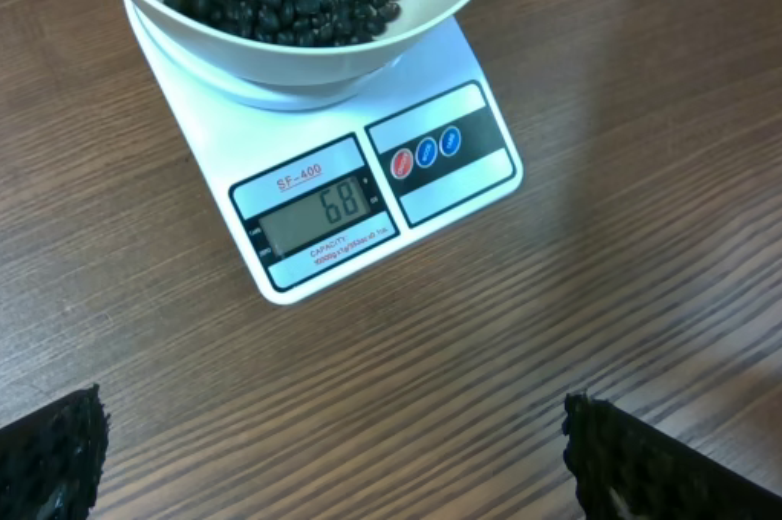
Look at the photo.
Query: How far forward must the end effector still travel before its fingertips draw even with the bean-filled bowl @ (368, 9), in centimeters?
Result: 18.1 centimeters
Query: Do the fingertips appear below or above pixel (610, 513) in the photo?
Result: above
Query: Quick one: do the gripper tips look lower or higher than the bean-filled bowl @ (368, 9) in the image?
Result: lower
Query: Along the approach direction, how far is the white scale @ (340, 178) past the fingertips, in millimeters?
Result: 161 millimeters
